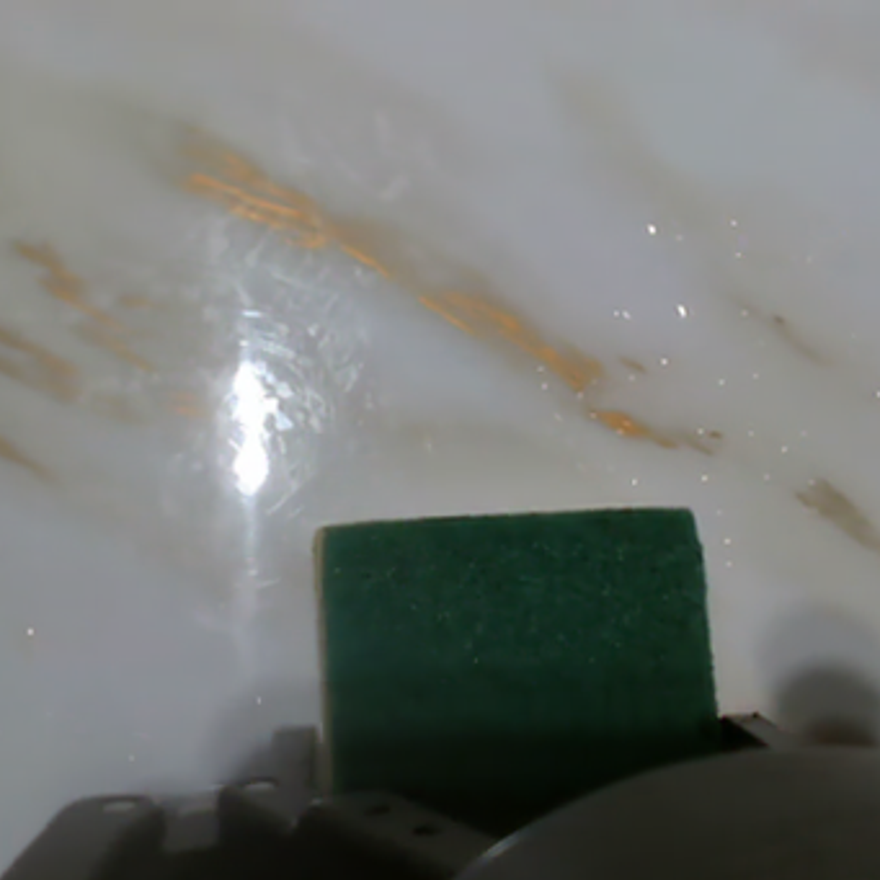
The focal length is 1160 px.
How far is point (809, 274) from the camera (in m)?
0.252
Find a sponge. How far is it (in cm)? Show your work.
Position in the image: (512, 623)
Opposite edges: (325, 682), (711, 663)
Size in pixels = sqrt((711 - 325)**2 + (682 - 663)**2) = 386 px
True size ~ 7.1 cm
Depth = focal length * true size / size in pixels = 1160 * 7.1 / 386 = 21.3 cm
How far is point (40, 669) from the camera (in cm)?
23.9
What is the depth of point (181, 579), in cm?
24.1
